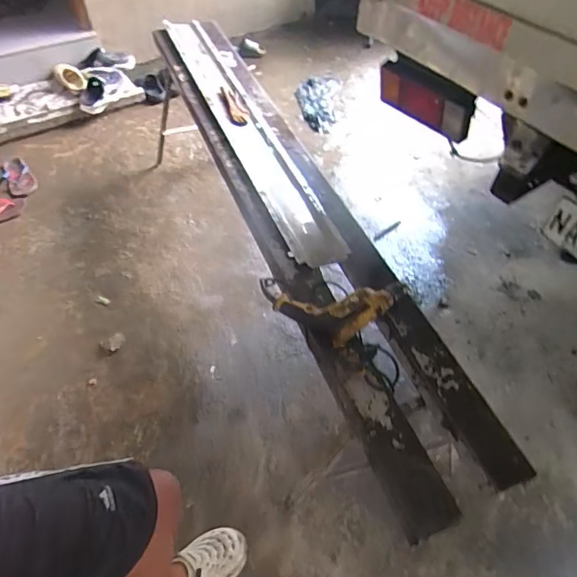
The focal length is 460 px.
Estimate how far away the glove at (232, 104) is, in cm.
164.2
